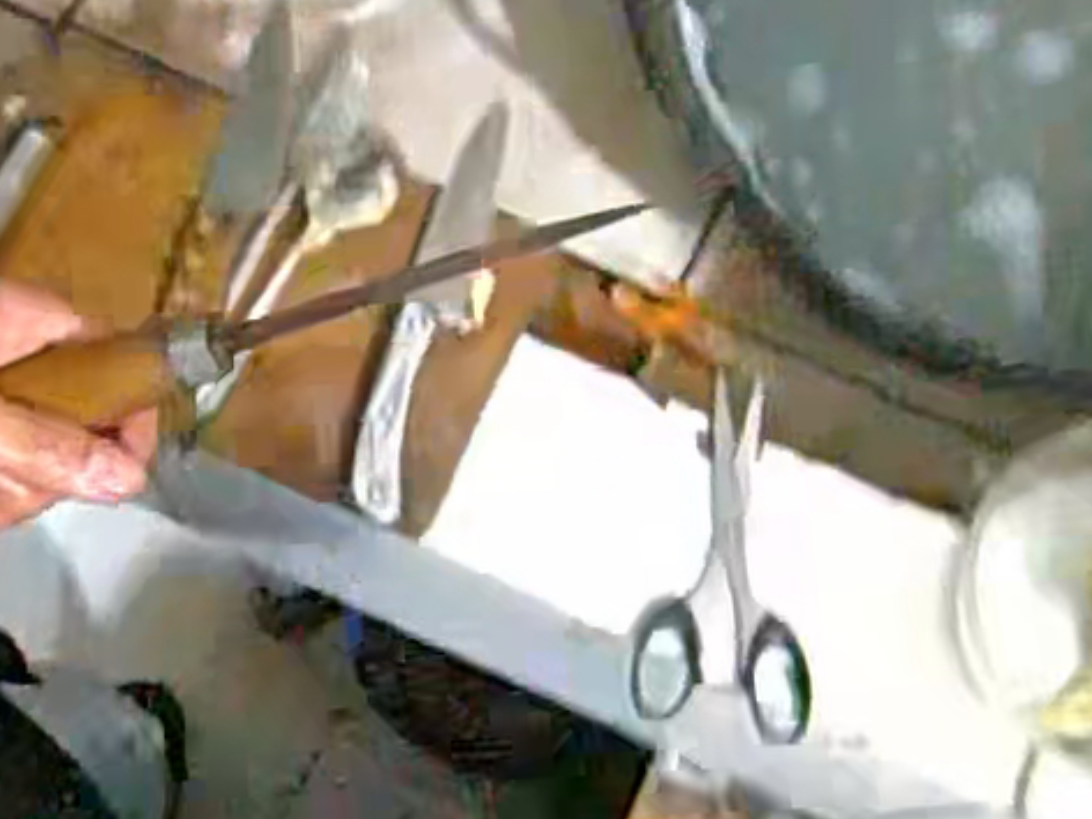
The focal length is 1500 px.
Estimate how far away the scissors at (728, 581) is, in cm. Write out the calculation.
Opposite edges: (756, 376), (756, 733)
True size parallel to the image plane ≈ 15.5 cm
Size in the image = 733 - 376 = 357 px
Depth = focal length * true size / size in the image = 1500 * 15.5 / 357 = 65.1 cm
